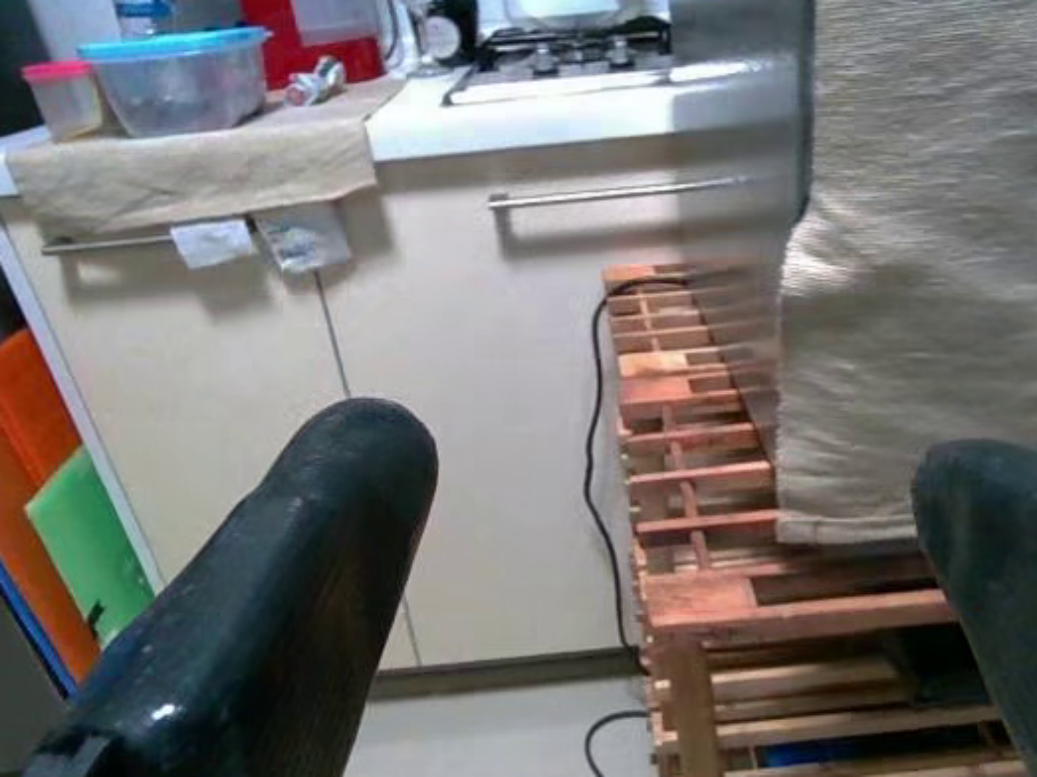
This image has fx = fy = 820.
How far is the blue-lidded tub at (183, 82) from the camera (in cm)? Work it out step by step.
True size ~ 15.3 cm
Edge pixels: (101, 90), (265, 75)
Apparent size = sqrt((265 - 101)**2 + (90 - 75)**2) = 165 px
Distance = focal length * true size / apparent size = 820 * 15.3 / 165 = 76.0 cm
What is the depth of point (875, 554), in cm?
40.5
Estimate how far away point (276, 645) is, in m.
0.063
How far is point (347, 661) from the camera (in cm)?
7.8
